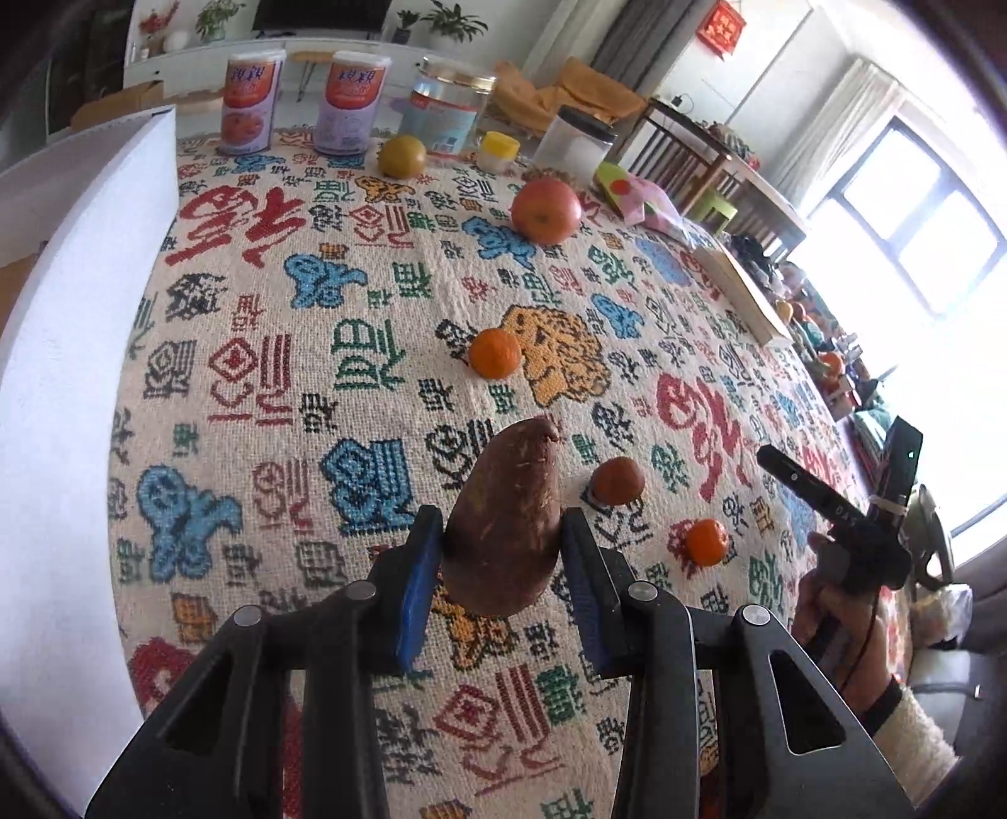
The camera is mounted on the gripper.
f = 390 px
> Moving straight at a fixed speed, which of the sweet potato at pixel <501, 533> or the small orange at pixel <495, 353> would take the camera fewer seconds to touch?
the sweet potato
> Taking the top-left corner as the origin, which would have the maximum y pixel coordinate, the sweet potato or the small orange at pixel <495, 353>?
the sweet potato
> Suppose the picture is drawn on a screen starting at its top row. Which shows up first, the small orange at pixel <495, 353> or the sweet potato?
the small orange
